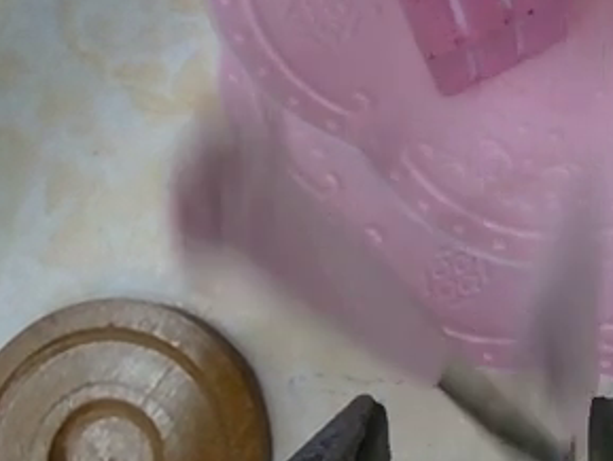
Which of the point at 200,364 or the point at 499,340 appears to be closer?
the point at 499,340

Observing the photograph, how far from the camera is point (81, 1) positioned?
14.88 inches

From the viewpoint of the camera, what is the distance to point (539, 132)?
21.1cm

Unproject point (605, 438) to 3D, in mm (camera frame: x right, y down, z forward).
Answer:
(40, 28, 118)

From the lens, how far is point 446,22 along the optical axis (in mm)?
203

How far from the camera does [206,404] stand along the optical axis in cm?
32.0

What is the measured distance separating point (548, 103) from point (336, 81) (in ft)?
0.16

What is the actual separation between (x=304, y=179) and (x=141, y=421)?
9.9 centimetres

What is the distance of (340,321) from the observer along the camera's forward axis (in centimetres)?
32.2

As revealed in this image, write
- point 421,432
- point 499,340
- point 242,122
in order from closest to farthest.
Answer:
1. point 499,340
2. point 421,432
3. point 242,122

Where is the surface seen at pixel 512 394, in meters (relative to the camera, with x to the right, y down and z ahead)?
(0.068, 0.055, 0.298)

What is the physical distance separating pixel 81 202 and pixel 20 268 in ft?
0.11

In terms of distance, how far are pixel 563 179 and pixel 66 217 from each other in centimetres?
20.8

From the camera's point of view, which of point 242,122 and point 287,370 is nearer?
point 287,370

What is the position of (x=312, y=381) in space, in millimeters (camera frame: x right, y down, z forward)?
(3, 52, 320)

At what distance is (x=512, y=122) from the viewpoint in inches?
8.34

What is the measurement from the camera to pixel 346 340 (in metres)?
0.32

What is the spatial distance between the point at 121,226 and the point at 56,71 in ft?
0.22

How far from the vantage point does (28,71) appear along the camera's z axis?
1.240 ft

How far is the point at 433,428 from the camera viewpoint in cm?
30.4

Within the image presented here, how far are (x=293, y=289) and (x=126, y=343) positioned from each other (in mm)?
59

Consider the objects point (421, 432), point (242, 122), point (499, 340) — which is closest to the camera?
point (499, 340)
